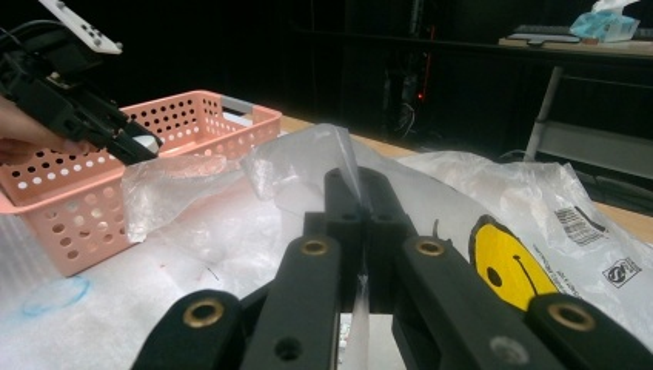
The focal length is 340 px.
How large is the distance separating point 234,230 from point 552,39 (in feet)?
3.748

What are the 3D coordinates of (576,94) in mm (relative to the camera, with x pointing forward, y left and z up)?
(1309, -988, 355)

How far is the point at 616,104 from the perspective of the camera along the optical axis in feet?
4.073

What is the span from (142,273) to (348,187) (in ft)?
0.918

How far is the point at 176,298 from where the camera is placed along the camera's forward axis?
278 mm

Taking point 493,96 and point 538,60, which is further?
point 493,96

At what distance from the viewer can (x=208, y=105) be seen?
53.8cm

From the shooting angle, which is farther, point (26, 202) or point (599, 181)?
point (599, 181)

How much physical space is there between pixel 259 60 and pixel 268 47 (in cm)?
7.7

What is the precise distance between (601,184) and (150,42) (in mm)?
1910

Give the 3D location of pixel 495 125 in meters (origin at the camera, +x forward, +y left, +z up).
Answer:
(1.618, -0.821, 0.288)

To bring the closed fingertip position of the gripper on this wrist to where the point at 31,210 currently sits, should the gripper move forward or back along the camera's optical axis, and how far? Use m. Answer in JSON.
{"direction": "forward", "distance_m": 0.146}

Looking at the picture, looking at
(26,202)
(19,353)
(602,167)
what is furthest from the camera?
(602,167)

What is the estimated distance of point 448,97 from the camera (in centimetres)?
175.9

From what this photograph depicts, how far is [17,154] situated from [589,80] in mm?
1645

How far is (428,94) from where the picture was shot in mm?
1852

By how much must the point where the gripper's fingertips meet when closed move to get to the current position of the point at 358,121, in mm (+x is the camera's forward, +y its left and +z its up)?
(1742, -168, 360)

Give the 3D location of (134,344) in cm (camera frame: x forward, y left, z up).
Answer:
(24.2, 13.9, -11.6)

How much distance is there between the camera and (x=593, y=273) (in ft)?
0.823

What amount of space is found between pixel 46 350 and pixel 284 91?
143.4 cm

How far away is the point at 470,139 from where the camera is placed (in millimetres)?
1748

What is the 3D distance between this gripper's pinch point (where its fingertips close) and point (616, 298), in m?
0.248

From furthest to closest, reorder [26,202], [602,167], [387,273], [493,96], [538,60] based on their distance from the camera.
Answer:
[493,96] → [602,167] → [538,60] → [26,202] → [387,273]

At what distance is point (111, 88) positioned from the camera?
1043mm

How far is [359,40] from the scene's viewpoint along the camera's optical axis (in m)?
1.184

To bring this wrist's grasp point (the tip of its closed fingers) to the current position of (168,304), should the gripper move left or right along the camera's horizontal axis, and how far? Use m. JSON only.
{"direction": "left", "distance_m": 0.138}

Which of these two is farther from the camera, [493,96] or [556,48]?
[493,96]
